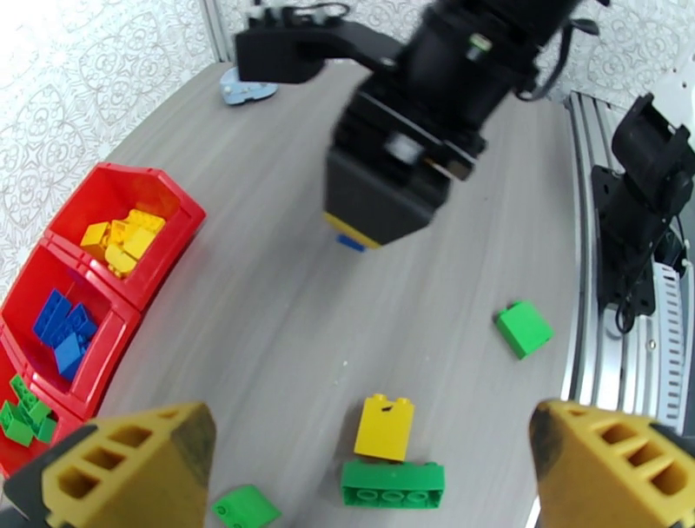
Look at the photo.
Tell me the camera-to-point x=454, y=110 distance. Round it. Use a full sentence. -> From where the picture was taken, point x=454, y=110 is about 0.15 m away.
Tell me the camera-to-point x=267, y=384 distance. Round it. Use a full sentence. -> From where the picture was taken, point x=267, y=384 is about 0.26 m away.
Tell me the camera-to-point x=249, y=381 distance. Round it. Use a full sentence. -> From where the picture was taken, point x=249, y=381 is about 0.27 m away.
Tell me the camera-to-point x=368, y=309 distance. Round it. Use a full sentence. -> From where the picture was taken, point x=368, y=309 is about 0.30 m away.
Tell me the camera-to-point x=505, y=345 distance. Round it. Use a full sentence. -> From where the picture was taken, point x=505, y=345 is about 0.27 m away.
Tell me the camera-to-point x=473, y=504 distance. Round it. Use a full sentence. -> From where the picture was taken, point x=473, y=504 is about 0.20 m away.
